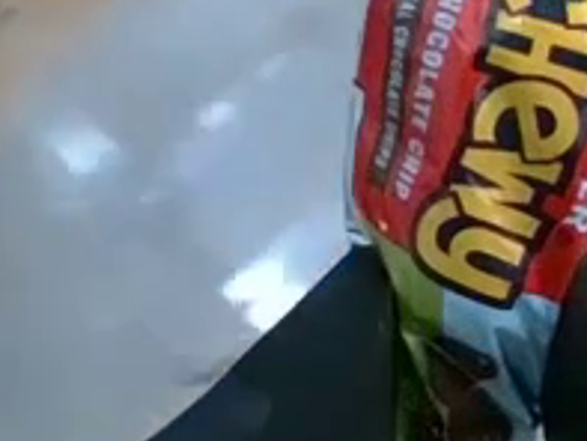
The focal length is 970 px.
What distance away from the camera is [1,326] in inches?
16.72

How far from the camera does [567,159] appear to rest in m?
0.084

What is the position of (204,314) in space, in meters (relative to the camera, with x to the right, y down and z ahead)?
(-0.034, 0.035, 0.386)

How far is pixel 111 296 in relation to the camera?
407 mm

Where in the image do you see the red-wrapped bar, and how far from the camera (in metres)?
(546, 87), 0.083 metres

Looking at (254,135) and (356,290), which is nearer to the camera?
(356,290)

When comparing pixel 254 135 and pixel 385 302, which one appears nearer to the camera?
pixel 385 302

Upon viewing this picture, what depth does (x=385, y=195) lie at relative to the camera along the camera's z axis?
9.1 cm

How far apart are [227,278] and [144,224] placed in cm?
5.0

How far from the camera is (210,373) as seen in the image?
0.375m

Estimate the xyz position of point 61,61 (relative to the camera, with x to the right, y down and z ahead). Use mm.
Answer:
(-111, -78, 470)

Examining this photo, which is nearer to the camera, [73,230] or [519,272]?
[519,272]

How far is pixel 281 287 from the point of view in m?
0.375

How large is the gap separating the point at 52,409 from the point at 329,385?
1.136 feet

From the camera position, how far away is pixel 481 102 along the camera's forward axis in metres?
0.085

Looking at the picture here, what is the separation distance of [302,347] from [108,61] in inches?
15.62

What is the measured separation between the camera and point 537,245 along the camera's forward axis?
8.7 centimetres
